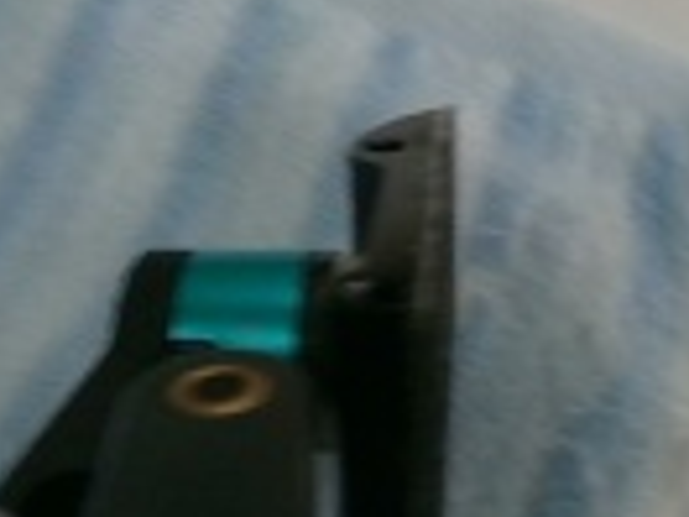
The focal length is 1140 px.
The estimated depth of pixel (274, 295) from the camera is 8.0 centimeters.
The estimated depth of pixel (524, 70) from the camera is 14.8 centimeters.
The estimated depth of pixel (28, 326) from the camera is 13.2 centimeters.
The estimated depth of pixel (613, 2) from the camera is 15.3 centimeters.
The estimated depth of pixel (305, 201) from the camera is 13.9 centimeters.
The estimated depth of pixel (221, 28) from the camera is 14.8 centimeters.
